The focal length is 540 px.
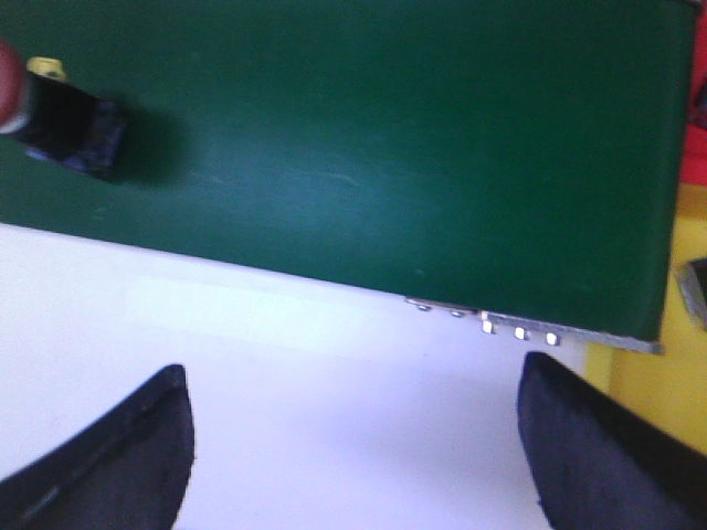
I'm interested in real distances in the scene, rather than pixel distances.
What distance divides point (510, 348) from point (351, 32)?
18.9cm

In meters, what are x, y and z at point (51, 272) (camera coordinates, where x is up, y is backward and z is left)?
(-0.012, -0.342, 0.192)

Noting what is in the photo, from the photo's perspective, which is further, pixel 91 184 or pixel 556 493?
pixel 91 184

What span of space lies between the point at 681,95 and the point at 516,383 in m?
0.166

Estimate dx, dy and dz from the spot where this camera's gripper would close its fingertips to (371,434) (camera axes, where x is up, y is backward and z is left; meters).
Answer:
(-0.072, -0.194, -0.007)

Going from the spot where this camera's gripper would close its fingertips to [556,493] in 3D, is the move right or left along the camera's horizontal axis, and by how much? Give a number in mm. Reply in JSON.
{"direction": "right", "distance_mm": 35}

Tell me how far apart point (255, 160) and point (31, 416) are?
0.223 meters

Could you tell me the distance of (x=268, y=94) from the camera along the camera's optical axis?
0.853ft

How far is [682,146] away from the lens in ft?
0.790

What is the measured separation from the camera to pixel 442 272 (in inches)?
9.63

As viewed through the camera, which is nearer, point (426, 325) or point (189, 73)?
point (189, 73)

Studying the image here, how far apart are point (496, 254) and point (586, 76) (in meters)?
0.089

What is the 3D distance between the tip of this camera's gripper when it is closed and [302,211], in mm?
149

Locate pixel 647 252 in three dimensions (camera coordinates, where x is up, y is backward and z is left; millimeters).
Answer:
(0, -236, -125)

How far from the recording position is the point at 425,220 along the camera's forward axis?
0.248 metres

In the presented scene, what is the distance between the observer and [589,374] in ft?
0.903

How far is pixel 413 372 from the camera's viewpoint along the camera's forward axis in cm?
31.2

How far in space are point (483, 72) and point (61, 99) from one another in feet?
0.629

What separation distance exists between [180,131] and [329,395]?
16.7 cm

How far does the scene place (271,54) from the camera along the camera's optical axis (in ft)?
0.856

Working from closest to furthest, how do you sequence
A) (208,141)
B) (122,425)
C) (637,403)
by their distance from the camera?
(122,425) < (208,141) < (637,403)

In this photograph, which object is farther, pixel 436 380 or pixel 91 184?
pixel 436 380

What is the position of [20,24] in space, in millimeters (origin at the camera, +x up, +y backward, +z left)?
(116, -275, 170)

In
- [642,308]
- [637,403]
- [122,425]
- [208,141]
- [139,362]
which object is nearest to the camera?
[122,425]

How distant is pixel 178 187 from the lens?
262mm

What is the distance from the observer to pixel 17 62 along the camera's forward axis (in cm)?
22.6

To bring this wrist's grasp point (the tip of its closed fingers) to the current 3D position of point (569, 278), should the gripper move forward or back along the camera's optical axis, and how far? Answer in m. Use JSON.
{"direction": "forward", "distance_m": 0.121}
